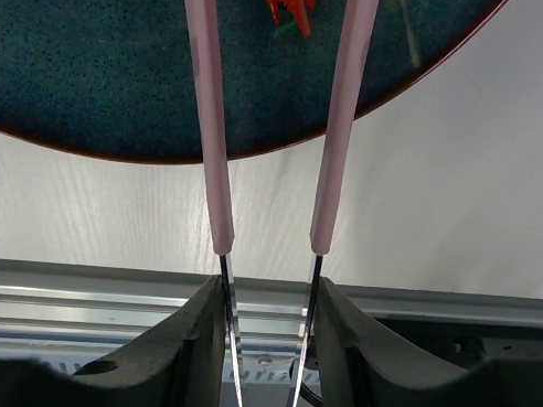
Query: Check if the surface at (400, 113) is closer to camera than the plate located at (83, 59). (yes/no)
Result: No
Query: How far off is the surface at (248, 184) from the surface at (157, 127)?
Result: ~65 millimetres
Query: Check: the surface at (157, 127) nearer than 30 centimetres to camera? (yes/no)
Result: Yes
